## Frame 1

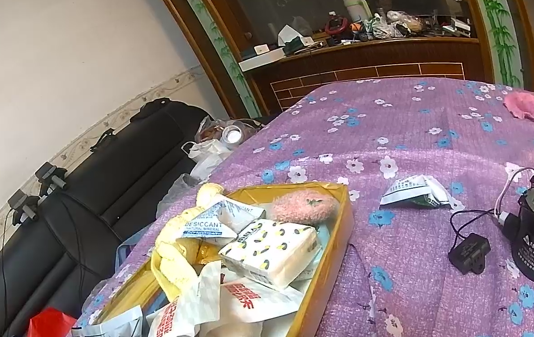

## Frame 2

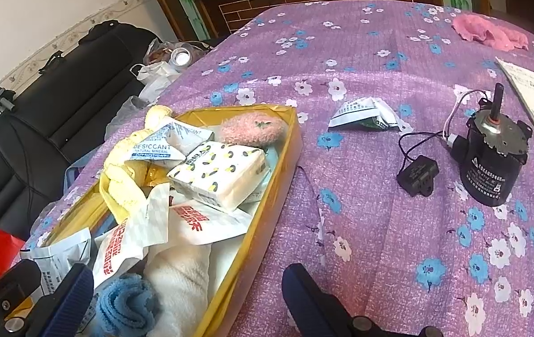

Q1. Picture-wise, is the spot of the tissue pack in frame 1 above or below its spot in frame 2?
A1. below

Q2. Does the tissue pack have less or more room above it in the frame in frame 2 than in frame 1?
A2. less

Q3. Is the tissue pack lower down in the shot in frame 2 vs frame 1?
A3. no

